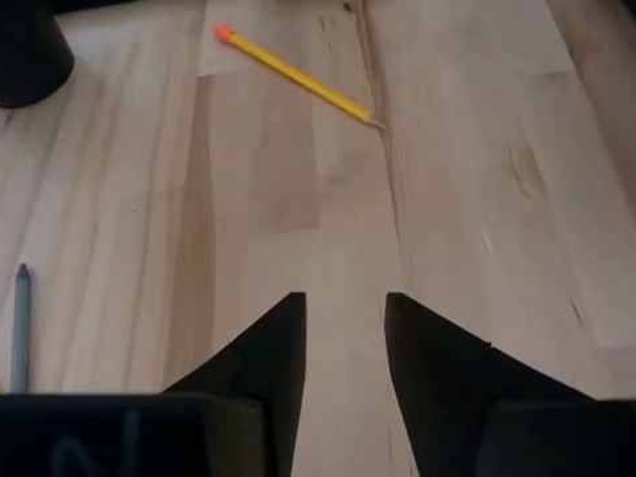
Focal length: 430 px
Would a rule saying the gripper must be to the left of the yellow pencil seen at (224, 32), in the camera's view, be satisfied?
no
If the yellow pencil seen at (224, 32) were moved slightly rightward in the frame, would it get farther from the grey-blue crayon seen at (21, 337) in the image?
yes
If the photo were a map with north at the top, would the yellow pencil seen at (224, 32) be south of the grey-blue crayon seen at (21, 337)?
no
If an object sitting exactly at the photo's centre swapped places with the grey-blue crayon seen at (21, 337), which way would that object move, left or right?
left
